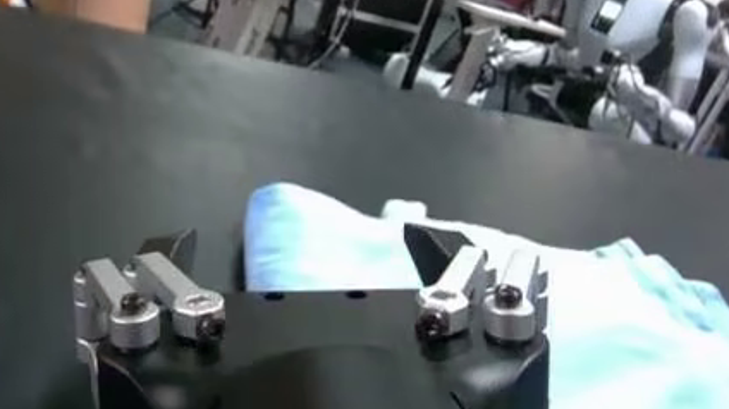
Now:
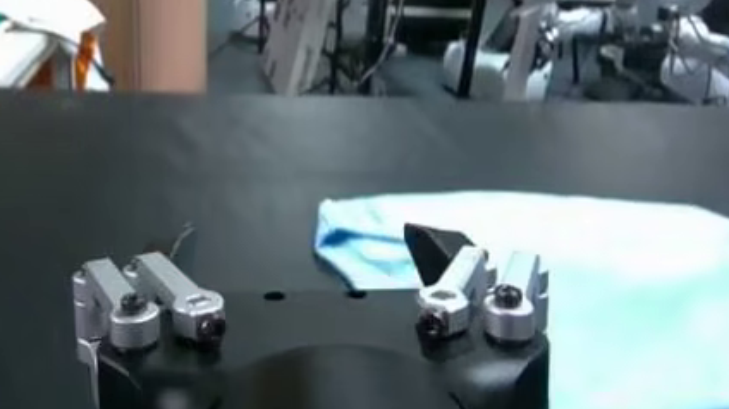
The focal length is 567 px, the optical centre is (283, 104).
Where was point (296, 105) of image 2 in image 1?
[245, 64]
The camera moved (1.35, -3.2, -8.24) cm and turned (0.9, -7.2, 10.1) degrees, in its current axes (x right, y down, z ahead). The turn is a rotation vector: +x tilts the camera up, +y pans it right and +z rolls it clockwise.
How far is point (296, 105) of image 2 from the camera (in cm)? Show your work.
Same point in image 1: (245, 64)
Lens distortion: small
Corrected for the turn = (245, 64) rotated by (-0.9, 7.2, -10.1) degrees = (310, 74)
Disparity in y = 74 - 105 = -31 px
Pixels from centre = 74 - 104 = -30 px
Depth = (focal length × move down - pixels from centre × move ahead) / disparity = (567 × (-3.2) - (-30) × (-8.24)) / (-31) = (-1814.4 - 247.2) / (-31) = -2061.6 / (-31) = 66.5 cm
